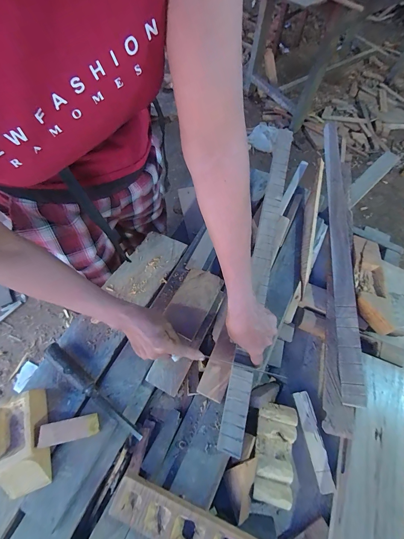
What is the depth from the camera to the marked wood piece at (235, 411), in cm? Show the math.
Opposite edges: (243, 367), (228, 455)
Physical size across the view: about 15.4 cm
Size in pixels = sqrt((243 - 228)^2 + (455 - 367)^2) = 89 px
Focal length: about 250 px
Depth = focal length * physical size / size in pixels = 250 * 15.4 / 89 = 43.3 cm
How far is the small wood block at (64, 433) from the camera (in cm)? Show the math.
Opposite edges: (38, 437), (99, 424)
Physical size across the view: about 10.6 cm
Size in pixels = sqrt((99 - 38)^2 + (437 - 424)^2) = 62 px
Depth = focal length * physical size / size in pixels = 250 * 10.6 / 62 = 42.7 cm
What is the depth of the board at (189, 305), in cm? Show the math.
Opposite edges: (210, 272), (176, 332)
Physical size across the view: about 14.0 cm
Size in pixels = sqrt((210 - 176)^2 + (332 - 272)^2) = 69 px
Depth = focal length * physical size / size in pixels = 250 * 14.0 / 69 = 50.7 cm
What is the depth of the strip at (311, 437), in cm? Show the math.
Opposite edges: (300, 392), (329, 494)
Physical size across the view: about 19.9 cm
Size in pixels = sqrt((329 - 300)^2 + (494 - 392)^2) = 106 px
Depth = focal length * physical size / size in pixels = 250 * 19.9 / 106 = 46.9 cm
